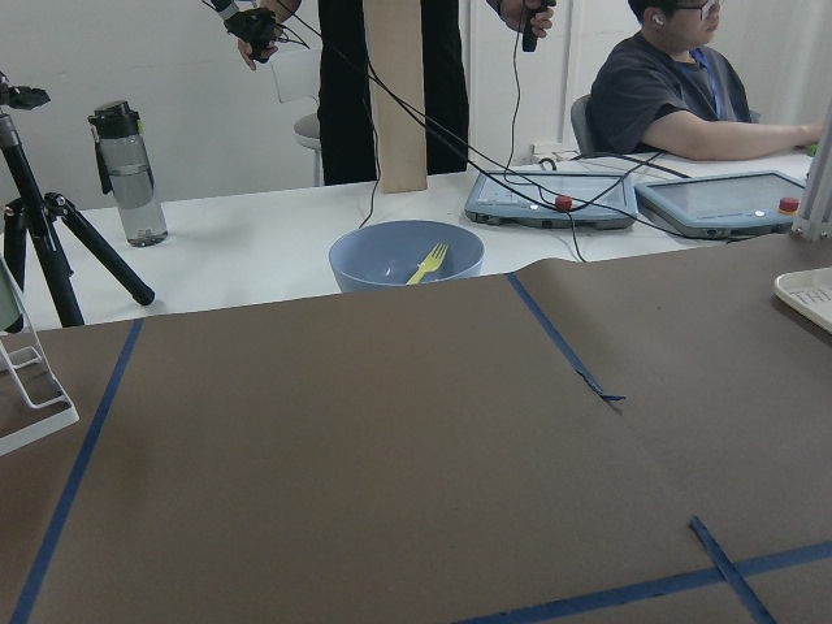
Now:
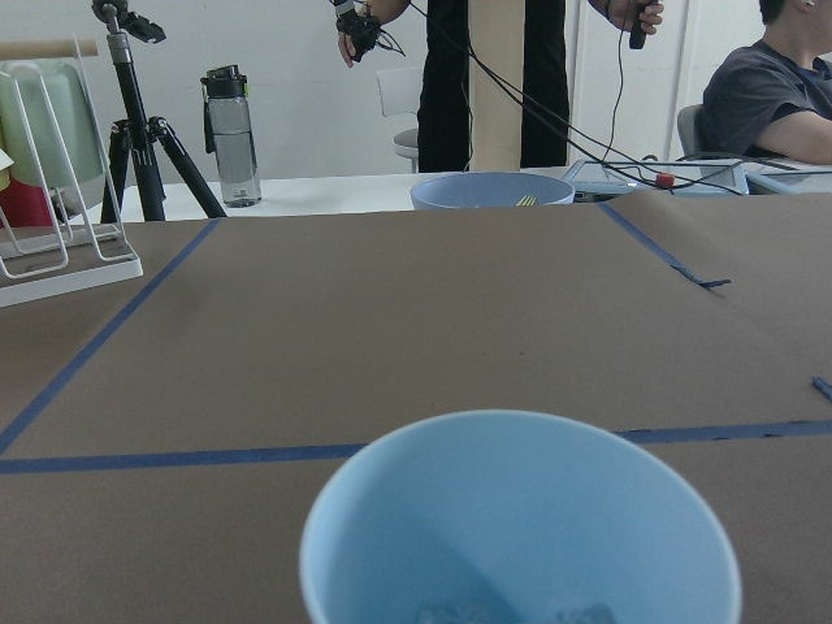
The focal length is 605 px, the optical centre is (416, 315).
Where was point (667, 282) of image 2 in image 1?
[573, 394]
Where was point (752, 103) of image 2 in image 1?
[637, 103]
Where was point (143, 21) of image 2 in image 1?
[25, 92]
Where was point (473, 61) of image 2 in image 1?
[373, 82]
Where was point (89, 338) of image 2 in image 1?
[44, 525]
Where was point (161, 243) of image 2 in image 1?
[89, 366]
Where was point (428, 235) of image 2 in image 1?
[354, 335]
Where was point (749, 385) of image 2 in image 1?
[642, 531]
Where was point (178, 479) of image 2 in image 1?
out of view
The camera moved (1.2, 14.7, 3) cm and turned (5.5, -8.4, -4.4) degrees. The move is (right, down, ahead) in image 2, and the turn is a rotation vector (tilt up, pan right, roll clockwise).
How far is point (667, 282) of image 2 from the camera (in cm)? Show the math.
Same point in image 1: (573, 394)
Lens distortion: small
Corrected for the turn = (573, 394) rotated by (-5.5, 8.4, 4.4) degrees = (667, 476)
Shift in y = 476 - 282 = 194 px
Pixels from centre = 476 - 315 = 161 px
Depth = (focal length · move down - pixels from centre · move ahead) / shift = (605 · 14.7 - 161 · 3) / 194 = (8893.5 - 483) / 194 = 8410.5 / 194 = 43.4 cm
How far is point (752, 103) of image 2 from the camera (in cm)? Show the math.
Same point in image 1: (637, 103)
Lens distortion: small
Corrected for the turn = (637, 103) rotated by (-5.5, 8.4, 4.4) degrees = (750, 176)
Shift in y = 176 - 103 = 73 px
Pixels from centre = 176 - 315 = -139 px
Depth = (focal length · move down - pixels from centre · move ahead) / shift = (605 · 14.7 - (-139) · 3) / 73 = (8893.5 - (-417)) / 73 = 9310.5 / 73 = 127.5 cm
